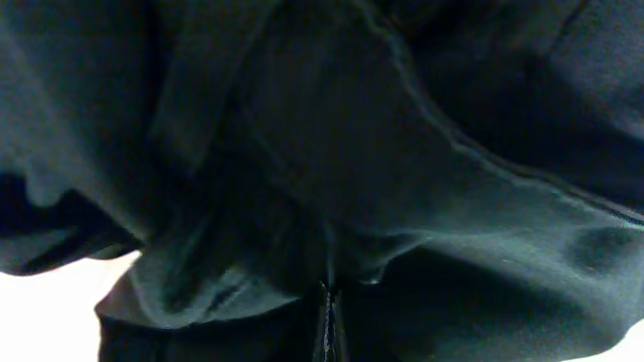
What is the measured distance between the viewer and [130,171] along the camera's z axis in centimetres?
7.2

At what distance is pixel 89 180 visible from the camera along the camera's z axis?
0.070m

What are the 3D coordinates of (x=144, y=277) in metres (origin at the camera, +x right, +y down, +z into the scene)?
(-0.045, 0.024, 0.080)

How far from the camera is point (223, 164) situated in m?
0.083

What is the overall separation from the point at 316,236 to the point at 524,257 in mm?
62

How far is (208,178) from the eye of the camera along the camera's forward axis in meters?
0.084

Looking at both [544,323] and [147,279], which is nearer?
[147,279]

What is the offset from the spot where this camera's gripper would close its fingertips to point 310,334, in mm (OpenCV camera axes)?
(-2, -4, -32)

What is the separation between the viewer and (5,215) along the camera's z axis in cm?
8.3

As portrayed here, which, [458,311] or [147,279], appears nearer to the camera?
[147,279]

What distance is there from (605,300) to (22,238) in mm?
163

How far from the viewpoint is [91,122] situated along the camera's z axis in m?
0.065

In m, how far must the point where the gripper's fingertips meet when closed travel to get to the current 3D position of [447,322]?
0.040

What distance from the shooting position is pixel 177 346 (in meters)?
0.097

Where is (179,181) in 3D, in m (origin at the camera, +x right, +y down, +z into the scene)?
(-0.036, 0.000, 0.081)

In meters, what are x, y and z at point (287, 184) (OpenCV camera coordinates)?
(-0.010, 0.001, 0.084)

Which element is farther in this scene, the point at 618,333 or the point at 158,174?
the point at 618,333

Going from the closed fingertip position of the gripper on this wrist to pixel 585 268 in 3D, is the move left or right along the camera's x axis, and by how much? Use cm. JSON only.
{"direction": "right", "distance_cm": 7.3}

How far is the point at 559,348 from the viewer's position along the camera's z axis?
0.330ft

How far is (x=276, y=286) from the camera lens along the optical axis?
3.49 inches

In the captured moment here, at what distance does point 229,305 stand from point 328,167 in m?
0.047
